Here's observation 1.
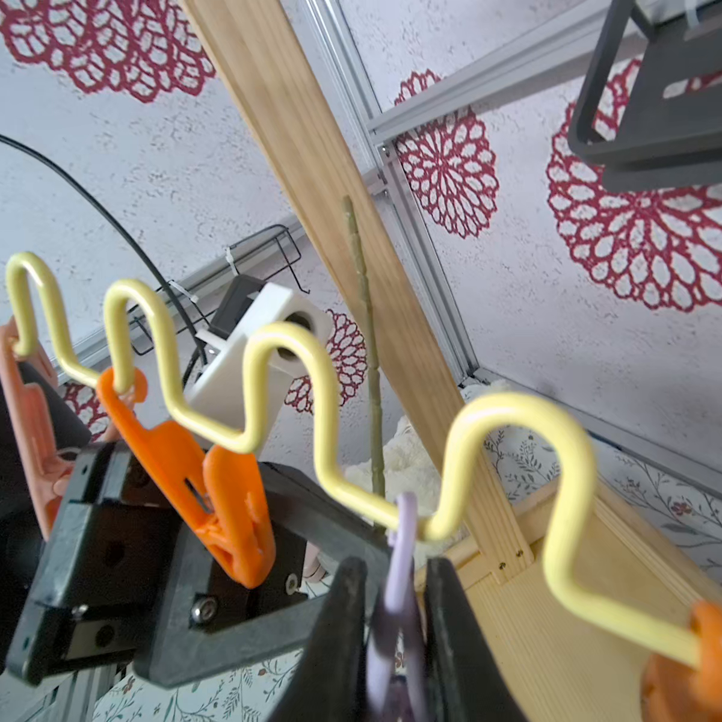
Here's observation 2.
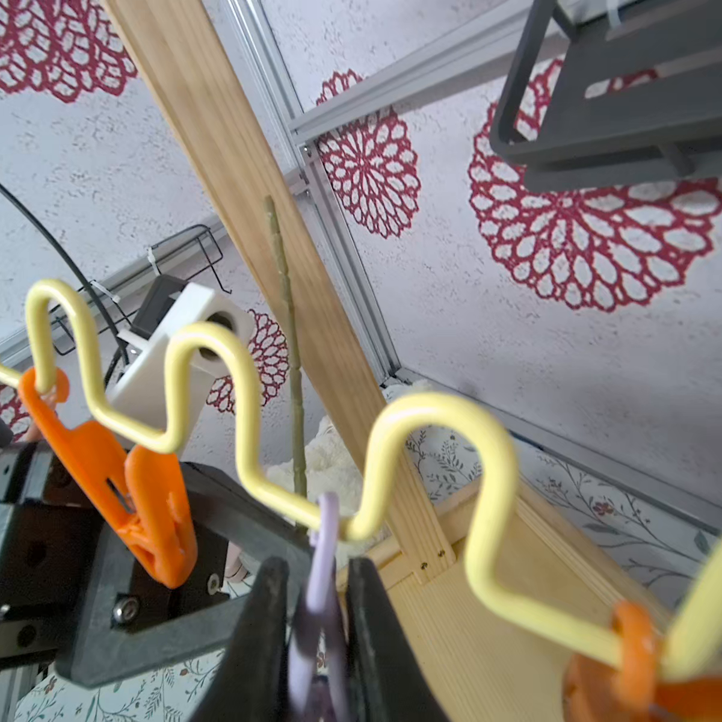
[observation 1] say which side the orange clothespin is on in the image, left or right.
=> left
